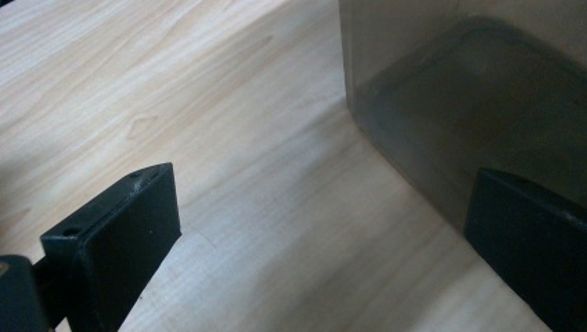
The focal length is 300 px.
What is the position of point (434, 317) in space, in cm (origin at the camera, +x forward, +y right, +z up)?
(12.4, 5.9, -6.4)

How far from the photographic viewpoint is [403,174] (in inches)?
5.89

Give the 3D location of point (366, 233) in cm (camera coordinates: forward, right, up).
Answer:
(14.2, 3.5, -3.2)

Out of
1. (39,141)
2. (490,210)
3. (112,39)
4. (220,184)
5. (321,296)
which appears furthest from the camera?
(112,39)

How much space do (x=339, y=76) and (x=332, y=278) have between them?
0.12 metres

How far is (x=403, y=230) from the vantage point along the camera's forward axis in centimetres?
14.0

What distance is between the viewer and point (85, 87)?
198 mm

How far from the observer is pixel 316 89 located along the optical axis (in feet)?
0.59

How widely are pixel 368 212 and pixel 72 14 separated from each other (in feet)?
0.88

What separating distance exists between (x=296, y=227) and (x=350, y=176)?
3.8 centimetres

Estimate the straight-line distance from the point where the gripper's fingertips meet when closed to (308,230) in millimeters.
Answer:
41

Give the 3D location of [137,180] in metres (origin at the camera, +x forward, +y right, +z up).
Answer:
(0.076, -0.039, -0.004)

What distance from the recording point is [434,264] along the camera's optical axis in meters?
0.13

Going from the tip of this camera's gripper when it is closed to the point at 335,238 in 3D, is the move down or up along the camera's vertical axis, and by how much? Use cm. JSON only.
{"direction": "down", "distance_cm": 2.8}

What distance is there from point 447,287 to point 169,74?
19.8cm

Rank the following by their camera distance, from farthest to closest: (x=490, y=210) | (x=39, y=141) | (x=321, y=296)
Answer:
1. (x=39, y=141)
2. (x=321, y=296)
3. (x=490, y=210)

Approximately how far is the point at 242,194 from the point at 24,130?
0.499 ft

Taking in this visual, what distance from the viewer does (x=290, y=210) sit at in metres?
0.15

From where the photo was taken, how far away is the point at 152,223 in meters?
0.08

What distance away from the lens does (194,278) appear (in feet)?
0.46

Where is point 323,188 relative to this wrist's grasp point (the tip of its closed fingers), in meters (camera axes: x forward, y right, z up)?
(0.040, 0.005, -0.005)

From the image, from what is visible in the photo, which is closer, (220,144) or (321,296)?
(321,296)

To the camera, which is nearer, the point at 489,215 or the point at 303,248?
the point at 489,215

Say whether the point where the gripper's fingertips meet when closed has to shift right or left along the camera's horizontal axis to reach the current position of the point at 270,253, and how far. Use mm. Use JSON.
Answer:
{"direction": "left", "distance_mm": 21}

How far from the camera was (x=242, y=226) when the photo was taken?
14.9 centimetres

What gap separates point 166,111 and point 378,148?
12.7cm
